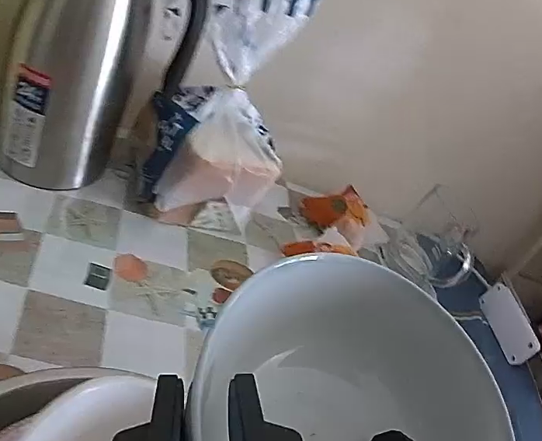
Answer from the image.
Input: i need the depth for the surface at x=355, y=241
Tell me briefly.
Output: The surface at x=355, y=241 lies at roughly 566mm from the camera.
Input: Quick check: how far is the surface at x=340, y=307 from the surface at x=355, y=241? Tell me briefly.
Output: The actual distance between the surface at x=340, y=307 and the surface at x=355, y=241 is close to 416mm.
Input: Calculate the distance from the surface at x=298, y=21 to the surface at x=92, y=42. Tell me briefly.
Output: The surface at x=92, y=42 lies at a distance from the surface at x=298, y=21 of about 172mm.
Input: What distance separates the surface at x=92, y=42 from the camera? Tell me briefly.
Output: From the lens, the surface at x=92, y=42 is about 356mm away.
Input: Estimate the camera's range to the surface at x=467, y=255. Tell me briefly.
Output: The depth of the surface at x=467, y=255 is 544mm.
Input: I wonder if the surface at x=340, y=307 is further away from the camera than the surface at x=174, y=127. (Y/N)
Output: N.
